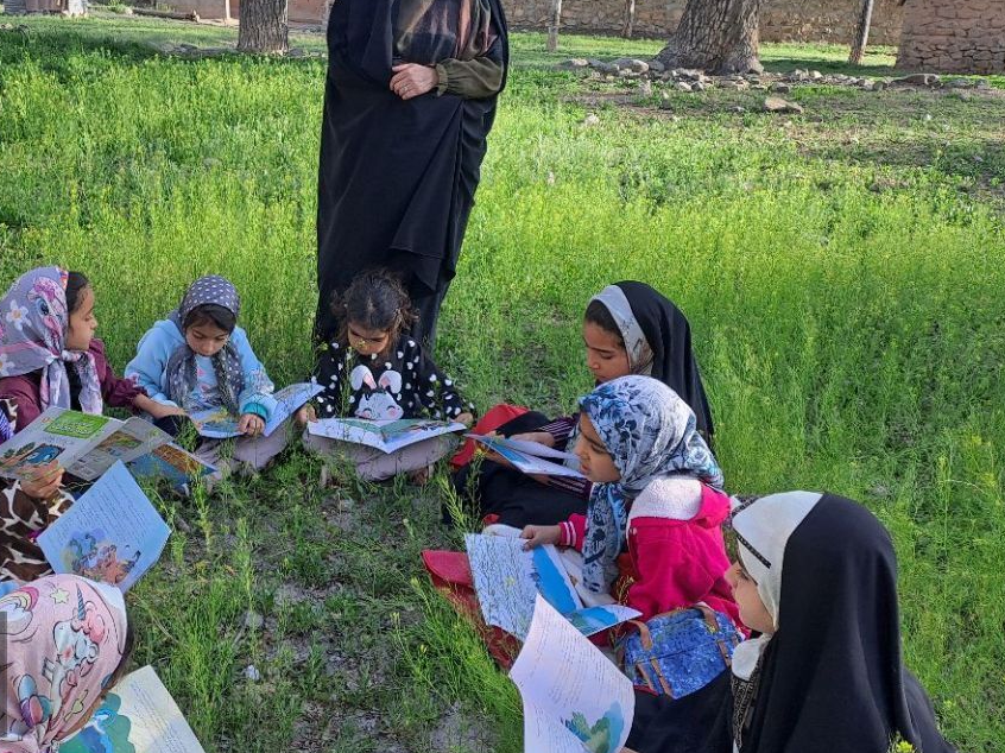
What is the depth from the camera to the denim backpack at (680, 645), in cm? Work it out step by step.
Edge pixels: (625, 674), (743, 632)
True span across the view ≈ 31.5 cm
Span in the image = √((743 − 625)² + (674 − 632)²) = 125 px
Focal length ≈ 1050 px
Depth = focal length × true span / span in the image = 1050 × 31.5 / 125 = 264.6 cm
